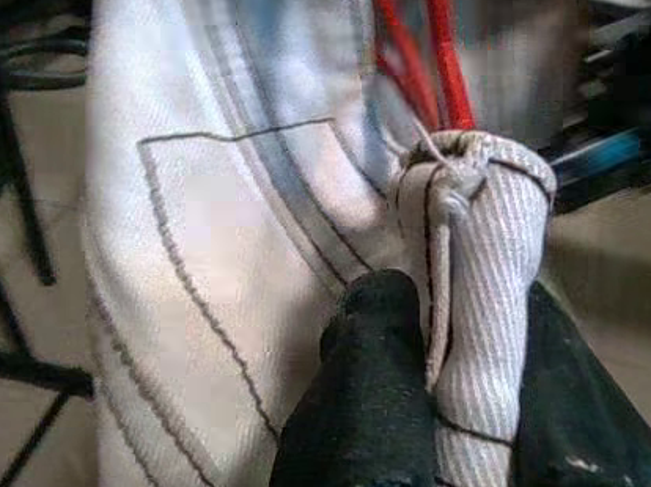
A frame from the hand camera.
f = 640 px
Depth of pixel 434,184 from the viewer? (in metres) Digits only.
0.068

Give the depth of pixel 467,300 relative to the camera. (in metres) Digits only.
0.063

Checking: how far is pixel 434,351 from my camera right now? (in metres) Digits only.
0.066

How far apart, point to point, are pixel 467,300 and pixel 497,230? (in metres) Digits only.
0.008

Find the distance between pixel 434,351 and pixel 492,409. (in metres) Digits only.
0.009

What distance is pixel 453,325 from the camera at? (in metres) Digits only.
0.064

What's the depth to pixel 530,440? (in metres) Digits only.
0.058

